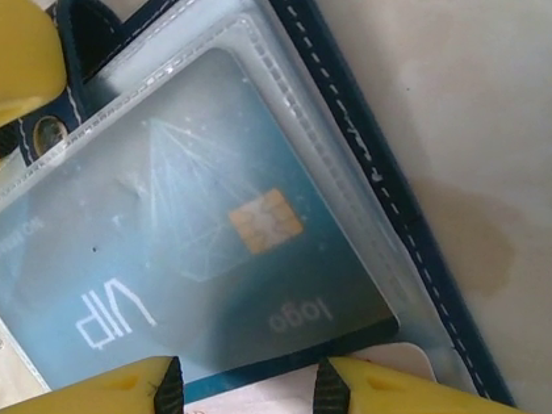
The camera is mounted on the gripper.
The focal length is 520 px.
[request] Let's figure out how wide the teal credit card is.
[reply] about 5.6 centimeters
